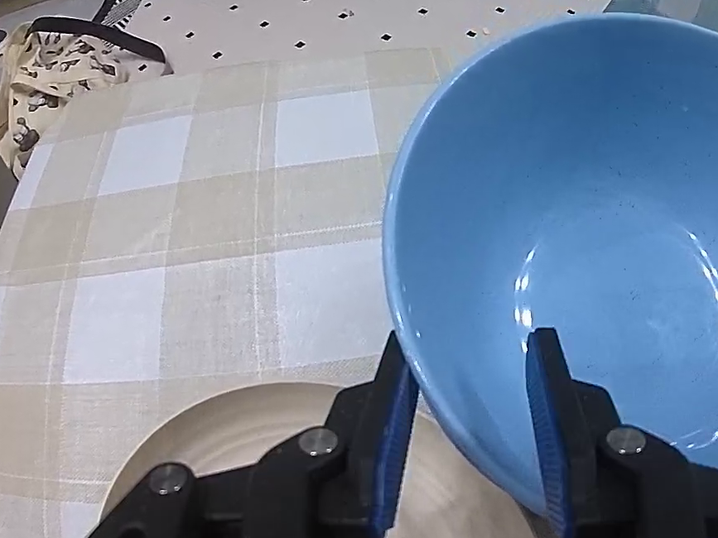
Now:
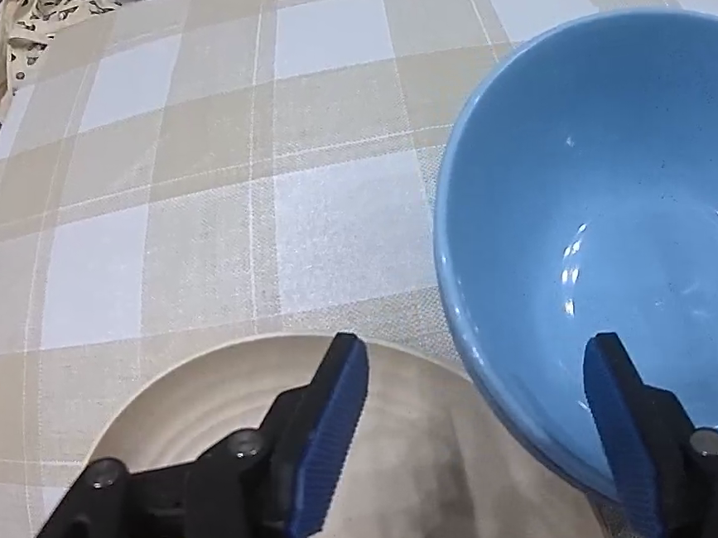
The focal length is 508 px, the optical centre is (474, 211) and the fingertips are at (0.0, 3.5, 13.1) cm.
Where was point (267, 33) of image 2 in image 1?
[268, 123]
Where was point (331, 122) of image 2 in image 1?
[325, 208]
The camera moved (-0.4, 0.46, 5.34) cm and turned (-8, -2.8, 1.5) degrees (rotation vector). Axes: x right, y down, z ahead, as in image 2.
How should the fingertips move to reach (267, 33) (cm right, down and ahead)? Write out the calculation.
Same point in image 1: (268, 123)
Lens distortion: too large to triangulate
Estimated depth ≈ 30.1 cm
Right of the camera ≈ -13.7 cm
Down from the camera ≈ -11.7 cm
Offset = (right, down, depth) − fingertips = (-13.7, -11.7, 30.1) − (0.0, 3.5, 13.1) = (-13.7, -15.2, 17.0) cm
If I closed now, would that point be between the fingertips? no
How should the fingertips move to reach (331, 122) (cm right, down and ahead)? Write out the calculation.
Same point in image 1: (325, 208)
Lens distortion: too large to triangulate
Estimated depth ≈ 26.3 cm
Right of the camera ≈ -7.7 cm
Down from the camera ≈ -4.8 cm
Offset = (right, down, depth) − fingertips = (-7.7, -4.8, 26.3) − (0.0, 3.5, 13.1) = (-7.7, -8.3, 13.2) cm
If I closed now, would that point be between the fingertips? no
